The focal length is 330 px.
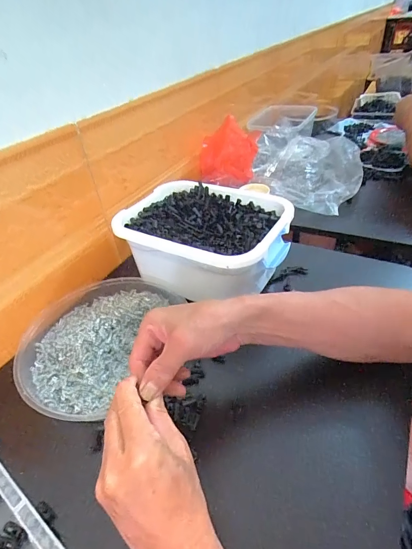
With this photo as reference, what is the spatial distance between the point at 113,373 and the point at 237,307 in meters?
0.197

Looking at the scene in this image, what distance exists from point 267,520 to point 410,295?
0.336 metres

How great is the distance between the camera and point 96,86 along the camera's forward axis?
1.113 meters

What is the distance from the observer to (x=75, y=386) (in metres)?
0.410

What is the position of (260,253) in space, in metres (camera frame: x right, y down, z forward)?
(0.070, -0.027, 0.429)

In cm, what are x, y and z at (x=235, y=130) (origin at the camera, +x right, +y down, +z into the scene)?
(6.3, -30.6, 69.9)

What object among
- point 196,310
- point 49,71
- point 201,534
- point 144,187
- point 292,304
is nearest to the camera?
point 201,534

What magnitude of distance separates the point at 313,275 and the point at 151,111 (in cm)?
43.8

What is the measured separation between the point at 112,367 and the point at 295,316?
0.239m

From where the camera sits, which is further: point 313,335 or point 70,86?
point 70,86

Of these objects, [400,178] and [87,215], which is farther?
[400,178]

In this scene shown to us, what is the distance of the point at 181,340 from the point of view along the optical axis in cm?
30.4

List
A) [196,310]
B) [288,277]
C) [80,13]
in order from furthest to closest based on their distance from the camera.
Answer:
1. [80,13]
2. [288,277]
3. [196,310]

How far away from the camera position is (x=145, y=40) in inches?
31.73

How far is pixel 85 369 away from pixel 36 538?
236mm

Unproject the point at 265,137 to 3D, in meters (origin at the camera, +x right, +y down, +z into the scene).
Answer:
(0.152, -0.353, 0.849)

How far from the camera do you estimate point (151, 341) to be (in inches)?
12.72

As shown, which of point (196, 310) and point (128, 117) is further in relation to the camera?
point (128, 117)

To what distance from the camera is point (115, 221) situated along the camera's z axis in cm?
50.2

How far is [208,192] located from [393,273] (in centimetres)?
34.3

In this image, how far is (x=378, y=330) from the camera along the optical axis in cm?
36.2

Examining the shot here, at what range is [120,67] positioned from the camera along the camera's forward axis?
992 mm

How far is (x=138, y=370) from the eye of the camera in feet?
1.042
